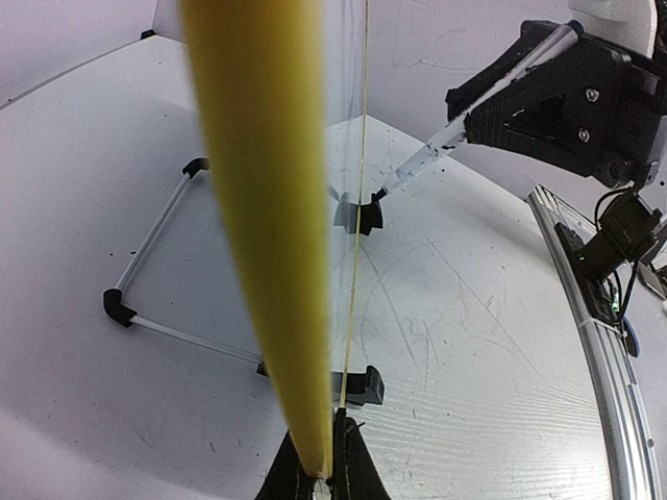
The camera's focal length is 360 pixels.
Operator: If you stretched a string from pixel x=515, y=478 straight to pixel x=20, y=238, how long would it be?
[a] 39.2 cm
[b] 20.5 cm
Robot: a
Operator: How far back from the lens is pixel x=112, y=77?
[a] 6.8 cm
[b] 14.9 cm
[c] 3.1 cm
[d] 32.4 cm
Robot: d
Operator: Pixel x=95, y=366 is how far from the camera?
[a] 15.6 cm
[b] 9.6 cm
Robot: a
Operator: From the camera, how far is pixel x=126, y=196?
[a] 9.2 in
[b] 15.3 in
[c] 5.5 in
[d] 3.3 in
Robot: a
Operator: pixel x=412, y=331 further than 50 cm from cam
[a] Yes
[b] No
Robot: b
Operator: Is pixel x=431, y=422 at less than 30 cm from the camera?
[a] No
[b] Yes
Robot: b
